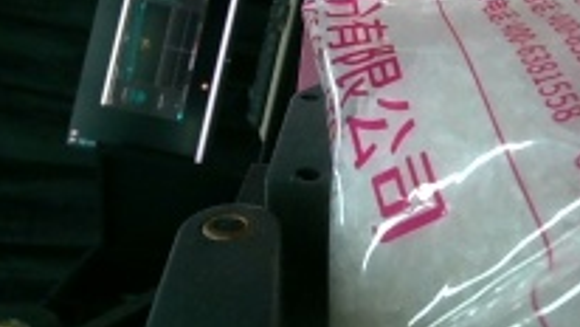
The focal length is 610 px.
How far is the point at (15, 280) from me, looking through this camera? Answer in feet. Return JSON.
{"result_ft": 6.4}
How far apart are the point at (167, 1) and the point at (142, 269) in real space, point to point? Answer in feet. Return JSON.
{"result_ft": 2.5}
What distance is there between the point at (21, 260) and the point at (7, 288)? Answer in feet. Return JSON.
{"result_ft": 0.3}
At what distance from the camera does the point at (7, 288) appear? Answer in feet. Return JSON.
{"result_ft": 6.4}
